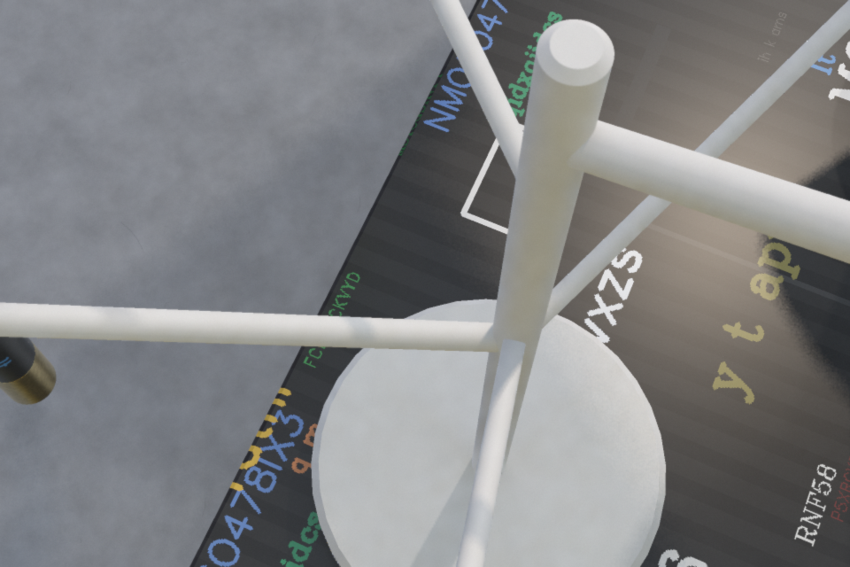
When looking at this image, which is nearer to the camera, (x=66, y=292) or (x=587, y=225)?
(x=587, y=225)

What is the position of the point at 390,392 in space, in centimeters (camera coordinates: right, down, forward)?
(-1.3, 4.2, 47.2)

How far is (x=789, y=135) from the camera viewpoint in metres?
0.531

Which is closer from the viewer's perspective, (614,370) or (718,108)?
(614,370)

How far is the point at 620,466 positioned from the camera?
461mm

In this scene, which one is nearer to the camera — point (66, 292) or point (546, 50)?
point (546, 50)

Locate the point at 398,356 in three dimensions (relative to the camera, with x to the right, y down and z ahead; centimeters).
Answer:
(-1.0, 2.9, 47.7)

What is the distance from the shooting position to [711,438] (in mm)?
480

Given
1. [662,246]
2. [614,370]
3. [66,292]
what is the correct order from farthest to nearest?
[66,292], [662,246], [614,370]

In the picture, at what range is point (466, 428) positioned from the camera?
466mm

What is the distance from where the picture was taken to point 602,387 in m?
0.473

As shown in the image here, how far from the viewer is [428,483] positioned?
1.504ft

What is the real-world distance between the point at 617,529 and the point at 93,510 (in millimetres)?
923

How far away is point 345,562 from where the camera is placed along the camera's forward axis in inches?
17.64

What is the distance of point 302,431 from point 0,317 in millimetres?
212

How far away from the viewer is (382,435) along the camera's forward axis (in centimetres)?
46.5

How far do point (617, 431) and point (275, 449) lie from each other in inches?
5.21

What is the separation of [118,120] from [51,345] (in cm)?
28.2

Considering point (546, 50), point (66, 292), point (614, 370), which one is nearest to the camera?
point (546, 50)

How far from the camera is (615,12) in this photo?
554 mm

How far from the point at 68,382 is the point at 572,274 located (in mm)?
1077

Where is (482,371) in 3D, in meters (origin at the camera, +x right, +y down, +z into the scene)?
(0.023, 0.034, 0.475)
